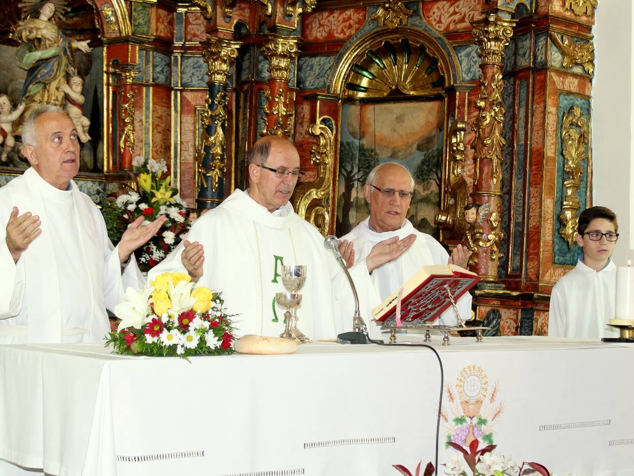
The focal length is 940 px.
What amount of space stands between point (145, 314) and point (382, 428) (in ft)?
3.69

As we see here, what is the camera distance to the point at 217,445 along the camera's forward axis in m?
3.61

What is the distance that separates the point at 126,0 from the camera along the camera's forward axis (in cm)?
1058

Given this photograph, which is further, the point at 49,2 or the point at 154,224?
the point at 49,2

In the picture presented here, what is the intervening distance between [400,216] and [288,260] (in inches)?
51.6

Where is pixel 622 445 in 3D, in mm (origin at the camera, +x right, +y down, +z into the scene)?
(1540, 1044, 4769)

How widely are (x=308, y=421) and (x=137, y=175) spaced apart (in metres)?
6.98

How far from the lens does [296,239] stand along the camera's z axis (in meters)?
5.65

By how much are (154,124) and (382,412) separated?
7322 mm

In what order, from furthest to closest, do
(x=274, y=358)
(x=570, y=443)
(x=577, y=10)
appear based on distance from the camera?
(x=577, y=10) > (x=570, y=443) > (x=274, y=358)

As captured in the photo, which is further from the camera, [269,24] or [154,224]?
[269,24]

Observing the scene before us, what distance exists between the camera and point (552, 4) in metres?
8.92

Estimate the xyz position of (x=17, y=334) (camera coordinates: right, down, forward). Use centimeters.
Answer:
(-157, 51, 493)

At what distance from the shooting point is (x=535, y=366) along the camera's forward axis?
4.54 meters

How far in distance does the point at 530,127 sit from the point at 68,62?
5080mm

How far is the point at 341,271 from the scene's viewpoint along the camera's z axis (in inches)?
224

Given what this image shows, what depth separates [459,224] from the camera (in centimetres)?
937

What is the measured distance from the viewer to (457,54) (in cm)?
962

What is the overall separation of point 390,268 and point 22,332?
281cm

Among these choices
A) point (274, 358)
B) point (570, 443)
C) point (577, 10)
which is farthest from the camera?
point (577, 10)

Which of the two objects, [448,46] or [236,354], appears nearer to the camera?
[236,354]

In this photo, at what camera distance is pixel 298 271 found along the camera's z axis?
14.9 feet

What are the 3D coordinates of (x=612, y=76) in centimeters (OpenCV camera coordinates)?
(279, -153, 893)
